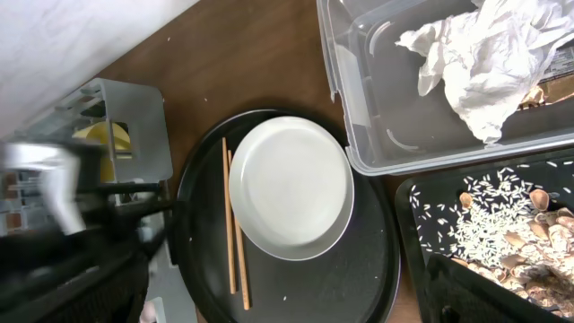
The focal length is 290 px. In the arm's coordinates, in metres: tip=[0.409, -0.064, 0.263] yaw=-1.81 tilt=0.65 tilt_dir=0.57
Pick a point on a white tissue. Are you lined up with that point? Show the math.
White tissue: pixel (487, 48)
Going straight down, the gripper lands at: (399, 193)
Error right in the picture ≈ 0.078 m
Error up in the picture ≈ 0.135 m
Picture right, in the arm's axes = (cos(yaw), sin(yaw)) = (cos(-1.81), sin(-1.81)) = (-0.237, -0.972)
Picture up, in the arm's axes = (-sin(yaw), cos(yaw)) = (0.972, -0.237)
Move = error right · picture right + error up · picture up = 0.078 · (-0.237, -0.972) + 0.135 · (0.972, -0.237) = (0.113, -0.108) m
Goal = tip + move = (0.409, -0.064) + (0.113, -0.108) = (0.522, -0.172) m
Distance to move = √(0.113² + (-0.108)²) = 0.156 m
Lined up (within 0.02 m)? 0.156 ≥ 0.02, so no
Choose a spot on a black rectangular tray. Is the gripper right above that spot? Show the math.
Black rectangular tray: pixel (441, 185)
Going straight down, the gripper lands at: (399, 193)
Error right in the picture ≈ 0.042 m
Error up in the picture ≈ 0.010 m
Picture right, in the arm's axes = (cos(yaw), sin(yaw)) = (cos(-1.81), sin(-1.81)) = (-0.237, -0.972)
Picture up, in the arm's axes = (-sin(yaw), cos(yaw)) = (0.972, -0.237)
Move = error right · picture right + error up · picture up = 0.042 · (-0.237, -0.972) + 0.010 · (0.972, -0.237) = (0.000, -0.043) m
Goal = tip + move = (0.409, -0.064) + (0.000, -0.043) = (0.409, -0.107) m
Distance to move = √(0.000² + (-0.043)²) = 0.043 m
Lined up (within 0.02 m)? 0.043 ≥ 0.02, so no
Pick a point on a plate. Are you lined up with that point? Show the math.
Plate: pixel (291, 189)
Going straight down, the gripper lands at: (399, 193)
Error right in the picture ≈ -0.137 m
Error up in the picture ≈ -0.004 m
Picture right, in the arm's axes = (cos(yaw), sin(yaw)) = (cos(-1.81), sin(-1.81)) = (-0.237, -0.972)
Picture up, in the arm's axes = (-sin(yaw), cos(yaw)) = (0.972, -0.237)
Move = error right · picture right + error up · picture up = -0.137 · (-0.237, -0.972) + (-0.004) · (0.972, -0.237) = (0.029, 0.134) m
Goal = tip + move = (0.409, -0.064) + (0.029, 0.134) = (0.438, 0.070) m
Distance to move = √(0.029² + 0.134²) = 0.137 m
Lined up (within 0.02 m)? 0.137 ≥ 0.02, so no
